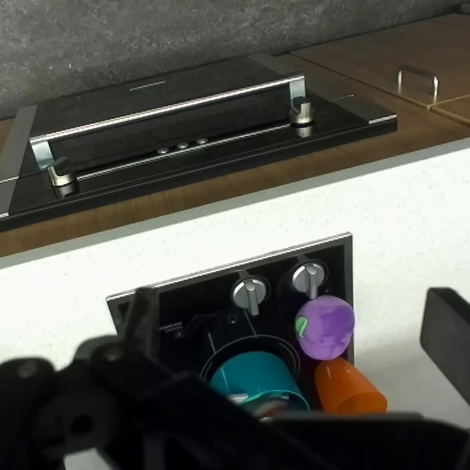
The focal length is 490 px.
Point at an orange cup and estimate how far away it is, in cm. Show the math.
Location: (350, 396)
Endpoints: (316, 386), (374, 386)
Size in the image = 374 - 316 = 58 px
Real size ~ 7.6 cm
Distance = focal length * real size / size in the image = 490 * 7.6 / 58 = 64.2 cm
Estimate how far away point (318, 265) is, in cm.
57.9
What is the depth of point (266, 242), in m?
0.56
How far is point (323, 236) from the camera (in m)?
0.57
